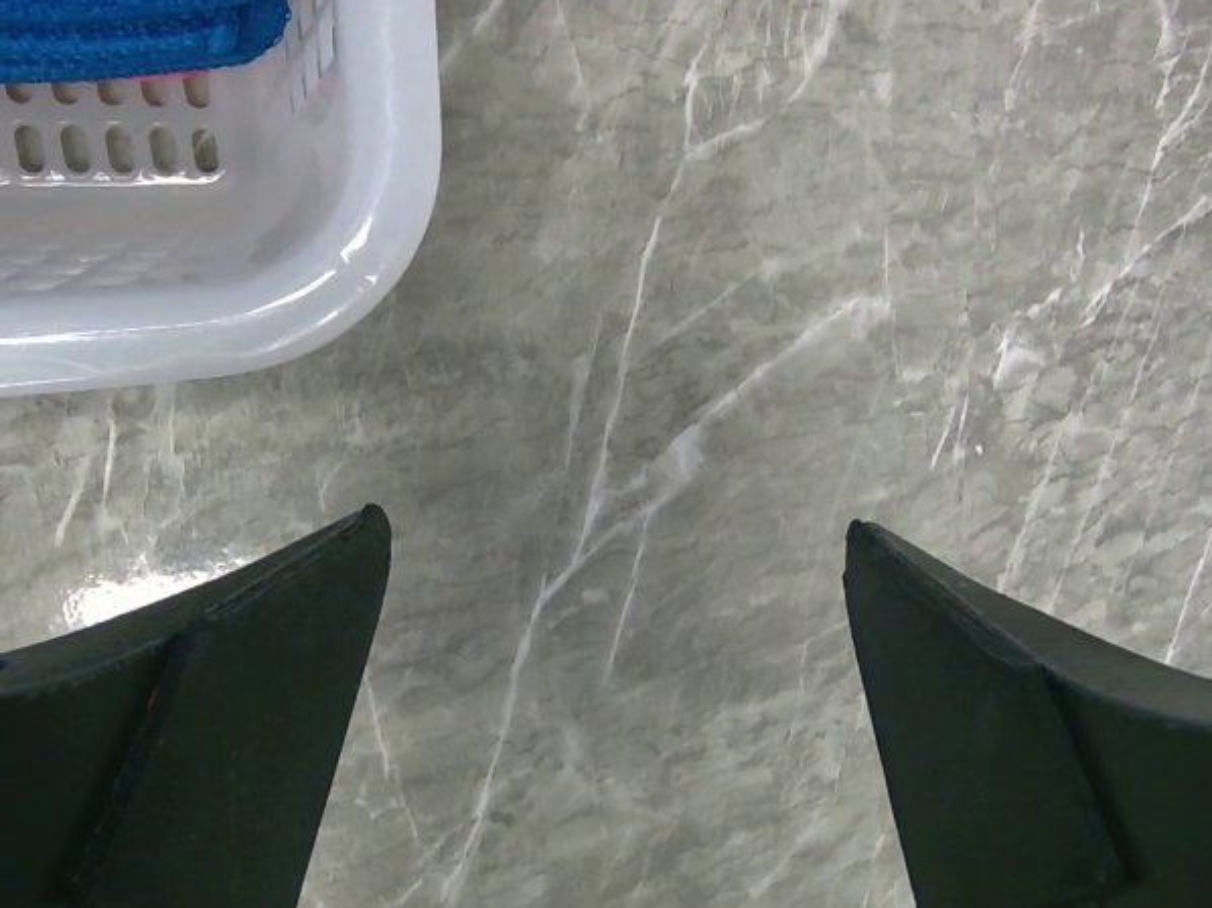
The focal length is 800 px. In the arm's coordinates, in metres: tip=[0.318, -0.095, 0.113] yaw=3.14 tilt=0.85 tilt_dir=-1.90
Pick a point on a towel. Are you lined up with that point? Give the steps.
Towel: pixel (88, 15)
Going straight down, the gripper lands at: (516, 469)
Gap right in the image ~ -0.088 m
Gap up in the image ~ 0.092 m
Image right, in the arm's axes = (cos(yaw), sin(yaw)) = (cos(3.14), sin(3.14)) = (-1.000, 0.002)
Image up, in the arm's axes = (-sin(yaw), cos(yaw)) = (-0.002, -1.000)
Move = gap right * image right + gap up * image up = -0.088 * (-1.000, 0.002) + 0.092 * (-0.002, -1.000) = (0.088, -0.092) m
Goal = tip + move = (0.318, -0.095) + (0.088, -0.092) = (0.406, -0.187) m
Length of the move = sqrt(0.088**2 + (-0.092)**2) = 0.127 m
Lined up (within 0.02 m)? 0.127 >= 0.02, so no
